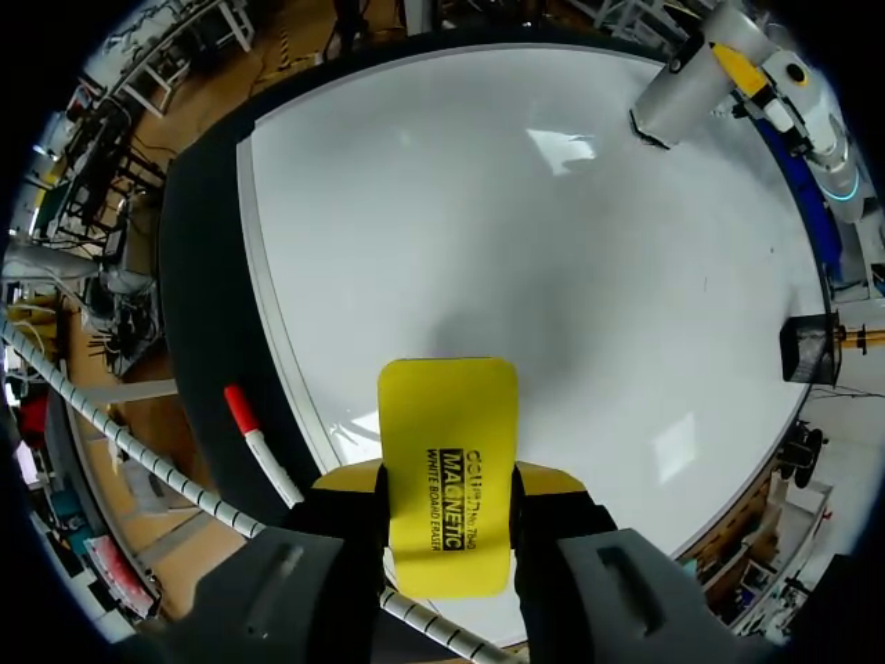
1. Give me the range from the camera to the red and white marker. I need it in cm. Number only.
16.9
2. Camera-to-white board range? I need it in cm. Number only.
18.1
